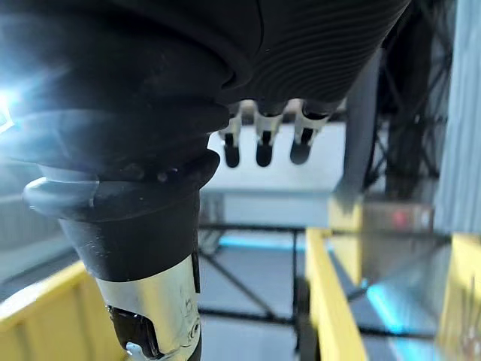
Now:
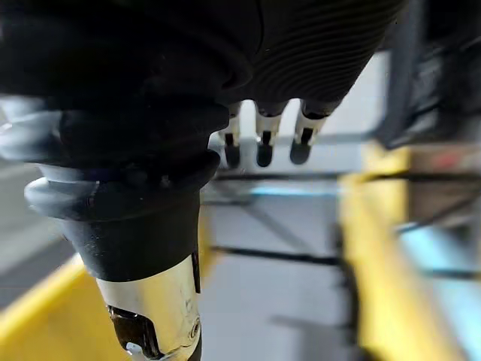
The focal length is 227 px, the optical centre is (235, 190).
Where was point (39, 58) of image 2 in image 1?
on the gripper
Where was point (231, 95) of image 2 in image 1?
on the gripper
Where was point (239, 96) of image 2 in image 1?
on the gripper
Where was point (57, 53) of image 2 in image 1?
on the gripper
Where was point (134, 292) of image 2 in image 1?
on the gripper
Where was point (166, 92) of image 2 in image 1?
on the gripper
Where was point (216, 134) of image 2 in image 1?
on the gripper
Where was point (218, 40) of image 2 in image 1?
on the gripper
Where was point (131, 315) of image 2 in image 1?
on the gripper
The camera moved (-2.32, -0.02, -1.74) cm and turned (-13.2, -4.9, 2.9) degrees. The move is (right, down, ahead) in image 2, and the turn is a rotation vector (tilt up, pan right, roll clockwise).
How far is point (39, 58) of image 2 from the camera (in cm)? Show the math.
Same point in image 1: it moves with the camera, so can't triangulate
Estimated depth ≈ 3.9 cm
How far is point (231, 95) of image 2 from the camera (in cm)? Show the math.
Same point in image 1: it moves with the camera, so can't triangulate
Estimated depth ≈ 7.8 cm
